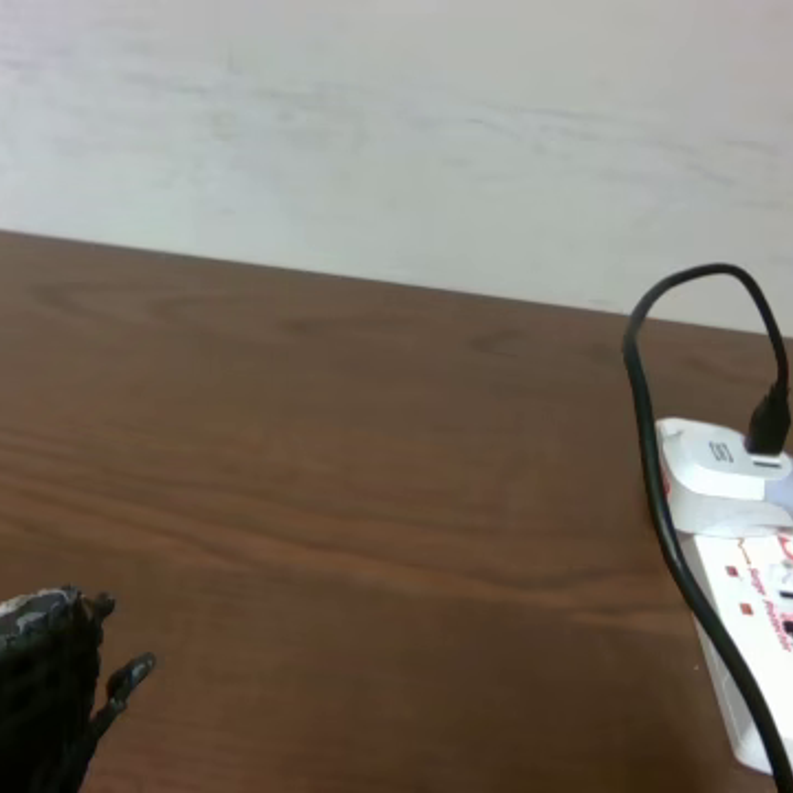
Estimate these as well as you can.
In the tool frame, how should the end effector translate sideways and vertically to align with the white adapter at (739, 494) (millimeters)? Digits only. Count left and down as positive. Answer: [-138, 110]
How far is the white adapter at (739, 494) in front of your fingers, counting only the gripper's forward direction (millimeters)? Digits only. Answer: 212
